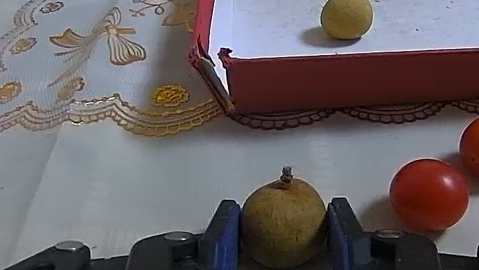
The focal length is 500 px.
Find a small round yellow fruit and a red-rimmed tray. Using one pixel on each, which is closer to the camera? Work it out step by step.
Small round yellow fruit: at (348, 10), depth ≈ 26.1 cm
Red-rimmed tray: at (477, 6), depth ≈ 30.6 cm
Comparison: 26.1 < 30.6
Closer to the camera: small round yellow fruit
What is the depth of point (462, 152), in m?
0.186
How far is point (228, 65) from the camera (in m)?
0.195
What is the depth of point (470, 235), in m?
0.163
